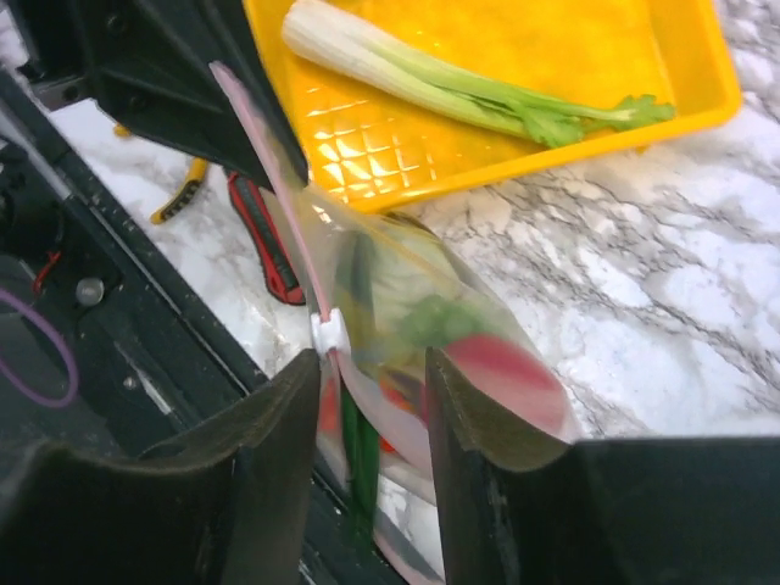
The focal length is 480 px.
[INFO] the leek at (326, 35) forward offset from the jaw tips along the gripper's pointing direction: 14.5 in
[INFO] L/R of the leek at (326, 35) w.r.t. gripper: left
[INFO] jaw tip to the yellow tray at (383, 152) distance: 13.5 in
